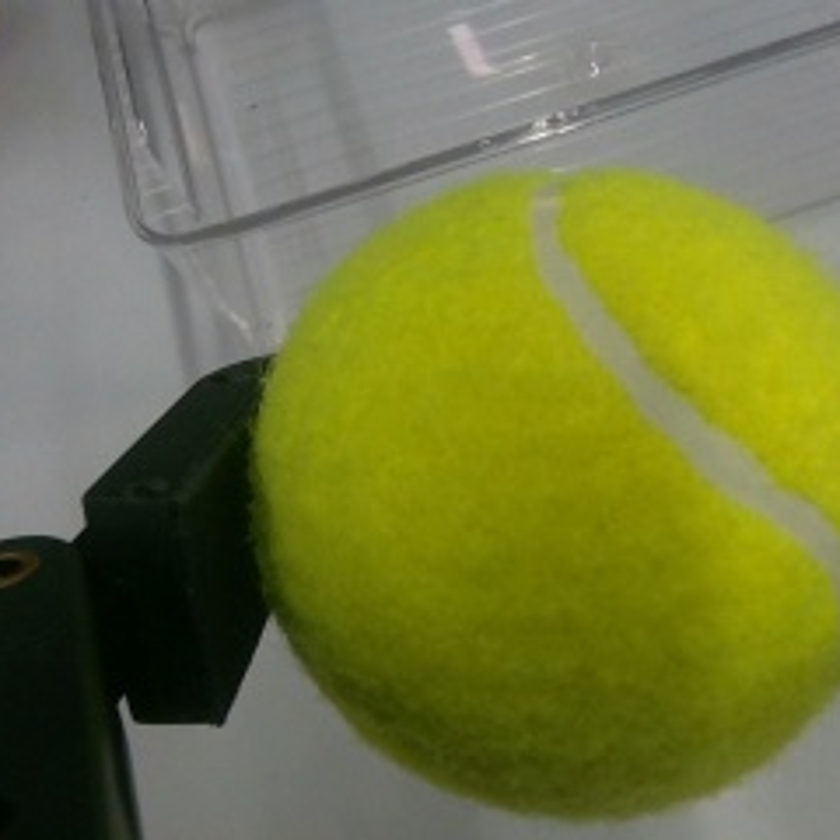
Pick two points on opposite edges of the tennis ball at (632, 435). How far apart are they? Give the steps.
Physical span ≈ 6.2 cm
Endpoints: (349, 720), (809, 259)
Apparent span = sqrt((809 - 349)^2 + (720 - 259)^2) = 651 px
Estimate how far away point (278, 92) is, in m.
0.26
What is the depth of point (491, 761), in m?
0.07
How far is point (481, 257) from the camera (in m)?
0.07
